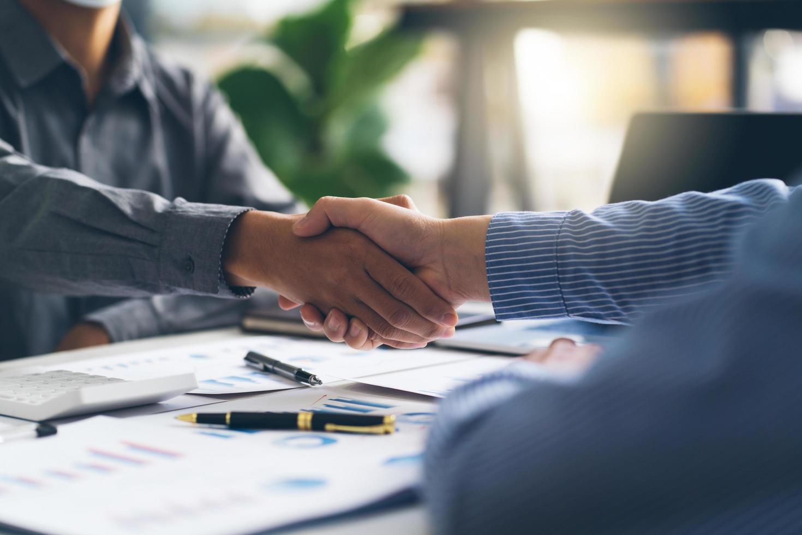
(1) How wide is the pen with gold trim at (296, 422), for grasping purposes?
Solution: 1.0 cm
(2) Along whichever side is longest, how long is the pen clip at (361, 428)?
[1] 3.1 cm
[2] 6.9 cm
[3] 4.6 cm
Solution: [3] 4.6 cm
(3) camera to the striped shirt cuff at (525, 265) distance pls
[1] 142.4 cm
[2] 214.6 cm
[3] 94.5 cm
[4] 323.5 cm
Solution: [3] 94.5 cm
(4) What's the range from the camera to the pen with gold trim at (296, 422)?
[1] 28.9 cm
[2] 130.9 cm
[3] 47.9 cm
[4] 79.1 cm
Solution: [4] 79.1 cm
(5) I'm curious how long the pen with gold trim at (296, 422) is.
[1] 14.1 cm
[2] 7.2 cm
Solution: [1] 14.1 cm
